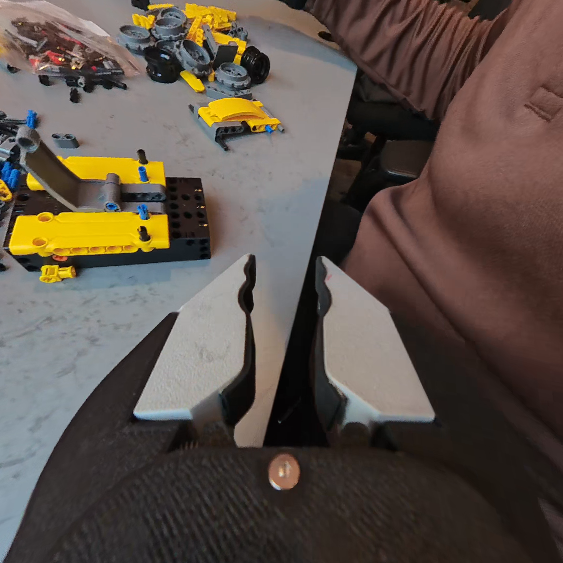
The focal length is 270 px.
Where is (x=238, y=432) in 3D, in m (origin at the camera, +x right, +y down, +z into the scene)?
(-0.023, 0.081, 0.144)

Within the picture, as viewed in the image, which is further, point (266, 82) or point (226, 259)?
point (266, 82)

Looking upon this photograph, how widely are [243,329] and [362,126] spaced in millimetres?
1016

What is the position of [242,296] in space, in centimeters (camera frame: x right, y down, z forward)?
(-1.5, 0.6, 10.3)

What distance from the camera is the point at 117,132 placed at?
23.8 cm

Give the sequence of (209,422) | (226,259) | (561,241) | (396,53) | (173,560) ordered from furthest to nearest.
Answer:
(396,53) → (226,259) → (561,241) → (209,422) → (173,560)

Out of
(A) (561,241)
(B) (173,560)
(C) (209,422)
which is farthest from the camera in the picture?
(A) (561,241)

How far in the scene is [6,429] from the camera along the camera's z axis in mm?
126

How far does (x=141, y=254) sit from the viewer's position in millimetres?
170

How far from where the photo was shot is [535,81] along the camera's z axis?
0.16 metres

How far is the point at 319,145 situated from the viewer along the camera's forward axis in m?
0.30

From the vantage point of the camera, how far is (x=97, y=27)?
1.016ft

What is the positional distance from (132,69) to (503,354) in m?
0.39

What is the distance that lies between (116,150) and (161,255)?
121 millimetres

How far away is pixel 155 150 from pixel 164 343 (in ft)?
0.72

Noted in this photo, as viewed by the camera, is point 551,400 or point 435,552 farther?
point 551,400

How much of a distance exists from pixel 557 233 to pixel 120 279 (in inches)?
9.31

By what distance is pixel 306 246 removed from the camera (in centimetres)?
22.0

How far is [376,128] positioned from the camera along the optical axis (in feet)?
2.94

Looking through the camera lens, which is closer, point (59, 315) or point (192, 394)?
point (192, 394)

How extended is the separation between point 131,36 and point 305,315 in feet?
1.16

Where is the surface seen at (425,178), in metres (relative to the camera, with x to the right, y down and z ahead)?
(0.126, -0.090, 0.236)

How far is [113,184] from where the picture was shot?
0.16m
